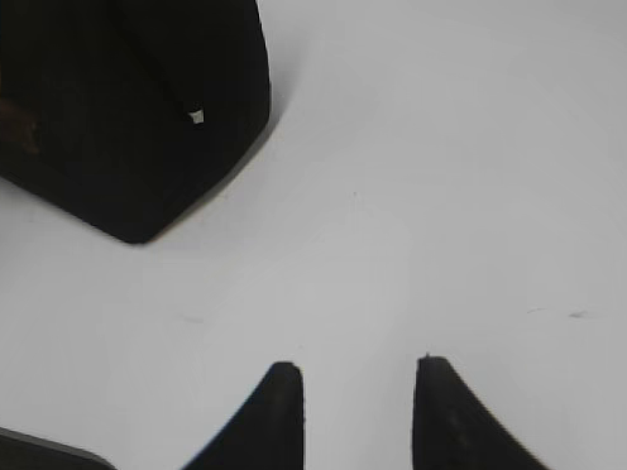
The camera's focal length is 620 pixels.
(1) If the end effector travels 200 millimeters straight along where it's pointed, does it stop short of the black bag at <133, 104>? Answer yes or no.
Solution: yes
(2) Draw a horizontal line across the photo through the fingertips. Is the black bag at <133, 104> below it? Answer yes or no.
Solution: no
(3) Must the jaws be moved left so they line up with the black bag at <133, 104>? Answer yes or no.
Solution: yes
